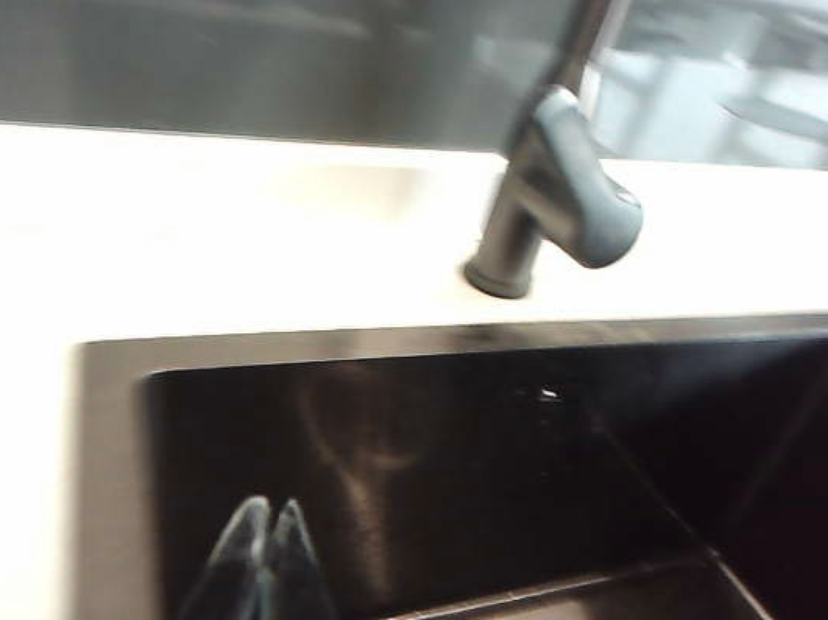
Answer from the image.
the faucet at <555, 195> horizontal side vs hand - Right.
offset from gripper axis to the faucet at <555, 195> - Right: 11.3 cm; down: 6.9 cm.
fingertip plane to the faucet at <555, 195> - 25.8 cm.
